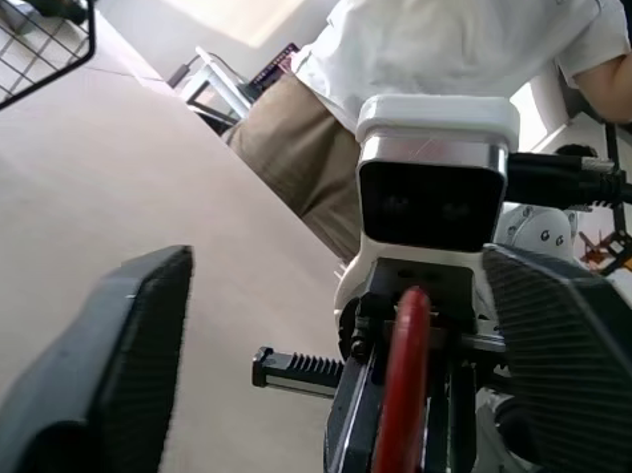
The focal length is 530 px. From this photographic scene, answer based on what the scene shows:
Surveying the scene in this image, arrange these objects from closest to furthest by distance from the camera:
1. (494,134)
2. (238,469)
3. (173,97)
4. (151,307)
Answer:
(151,307) < (494,134) < (238,469) < (173,97)

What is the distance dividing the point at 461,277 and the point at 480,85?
0.810 meters

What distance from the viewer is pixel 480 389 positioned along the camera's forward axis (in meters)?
0.172

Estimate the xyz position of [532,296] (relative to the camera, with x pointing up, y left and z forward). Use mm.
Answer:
(-10, -36, 88)

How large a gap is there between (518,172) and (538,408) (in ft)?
0.275

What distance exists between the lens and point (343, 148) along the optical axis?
875 mm

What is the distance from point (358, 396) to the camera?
0.442 feet

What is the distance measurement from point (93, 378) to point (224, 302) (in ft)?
0.950

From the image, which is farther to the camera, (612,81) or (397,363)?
(612,81)

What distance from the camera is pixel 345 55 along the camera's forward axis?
34.59 inches

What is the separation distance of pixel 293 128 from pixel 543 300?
0.808 meters

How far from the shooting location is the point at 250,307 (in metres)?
0.372

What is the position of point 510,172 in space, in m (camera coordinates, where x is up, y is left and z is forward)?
(0.018, -0.055, 0.150)

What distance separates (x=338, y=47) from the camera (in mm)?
880

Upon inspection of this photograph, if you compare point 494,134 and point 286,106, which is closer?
point 494,134

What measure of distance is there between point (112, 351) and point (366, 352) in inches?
4.21

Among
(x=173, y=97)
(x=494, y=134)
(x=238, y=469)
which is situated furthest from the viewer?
(x=173, y=97)

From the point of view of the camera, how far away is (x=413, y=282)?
0.552 ft

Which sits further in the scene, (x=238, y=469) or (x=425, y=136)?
(x=238, y=469)

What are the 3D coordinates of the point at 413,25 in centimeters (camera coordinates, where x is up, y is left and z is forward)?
(35.1, -16.1, 87.2)

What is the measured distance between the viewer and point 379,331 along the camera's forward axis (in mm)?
162

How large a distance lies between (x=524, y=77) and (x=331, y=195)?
39.1 cm

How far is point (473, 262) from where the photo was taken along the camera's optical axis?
172 millimetres
